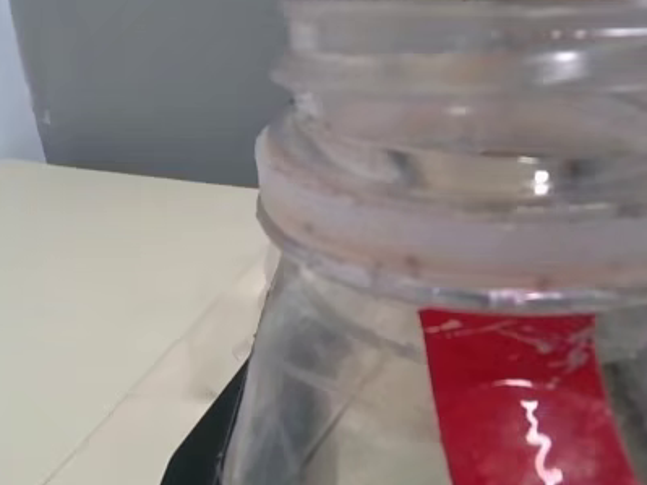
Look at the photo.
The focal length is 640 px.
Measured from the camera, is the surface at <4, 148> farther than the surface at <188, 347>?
yes

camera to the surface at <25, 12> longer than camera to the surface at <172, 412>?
yes

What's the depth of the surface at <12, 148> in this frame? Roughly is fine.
32 inches

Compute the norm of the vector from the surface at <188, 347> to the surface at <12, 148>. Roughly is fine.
21 inches

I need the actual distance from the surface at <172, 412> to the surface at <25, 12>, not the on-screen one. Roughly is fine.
24 inches

